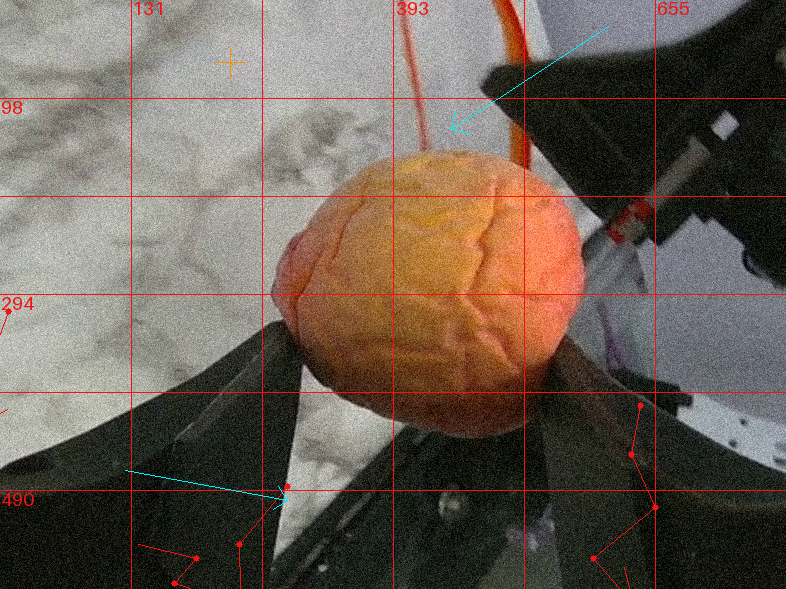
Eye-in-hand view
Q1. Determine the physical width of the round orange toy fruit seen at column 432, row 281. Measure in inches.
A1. 2.2in

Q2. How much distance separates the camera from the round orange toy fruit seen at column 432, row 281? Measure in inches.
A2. 4.8in

